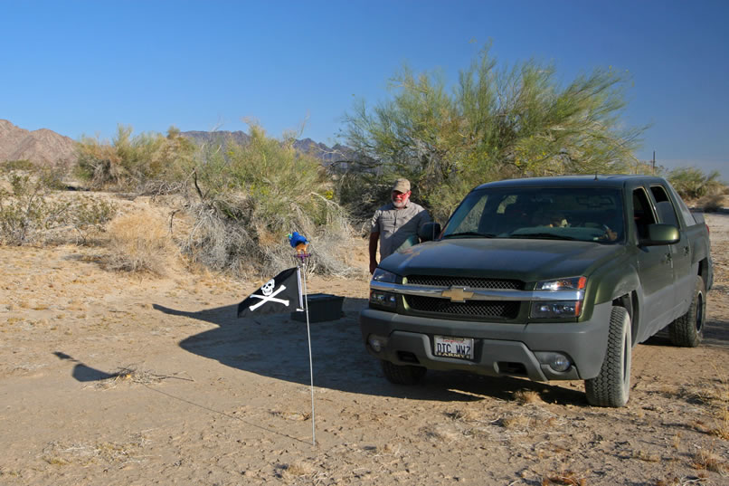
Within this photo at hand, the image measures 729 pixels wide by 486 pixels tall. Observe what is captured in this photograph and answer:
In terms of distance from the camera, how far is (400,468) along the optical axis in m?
4.21

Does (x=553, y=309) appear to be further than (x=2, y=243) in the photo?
No

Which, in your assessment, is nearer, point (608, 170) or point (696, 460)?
point (696, 460)

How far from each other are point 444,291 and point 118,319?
19.9 feet

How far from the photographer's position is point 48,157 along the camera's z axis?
5941cm

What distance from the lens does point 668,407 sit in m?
5.40

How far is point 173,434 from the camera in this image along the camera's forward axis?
4.90m

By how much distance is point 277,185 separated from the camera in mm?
14492

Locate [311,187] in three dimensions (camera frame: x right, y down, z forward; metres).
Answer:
(-1.19, -1.24, 15.47)

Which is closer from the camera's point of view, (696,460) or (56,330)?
(696,460)

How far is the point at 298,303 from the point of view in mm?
5789

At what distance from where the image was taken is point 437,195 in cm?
1716

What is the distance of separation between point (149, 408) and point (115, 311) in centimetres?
496

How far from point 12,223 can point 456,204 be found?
9853 millimetres

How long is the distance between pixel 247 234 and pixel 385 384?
8.09 meters

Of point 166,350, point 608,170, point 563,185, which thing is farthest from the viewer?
point 608,170

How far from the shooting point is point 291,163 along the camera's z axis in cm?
1520

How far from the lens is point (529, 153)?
1736 centimetres

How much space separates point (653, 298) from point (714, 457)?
203 cm

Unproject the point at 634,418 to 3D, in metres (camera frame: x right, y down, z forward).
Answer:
(2.01, 1.30, 5.12)

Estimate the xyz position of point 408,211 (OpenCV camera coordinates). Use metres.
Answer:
(0.53, -0.38, 8.28)

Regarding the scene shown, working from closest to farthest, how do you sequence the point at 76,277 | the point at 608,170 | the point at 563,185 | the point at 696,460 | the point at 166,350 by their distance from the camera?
the point at 696,460
the point at 563,185
the point at 166,350
the point at 76,277
the point at 608,170

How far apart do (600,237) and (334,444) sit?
2.89m
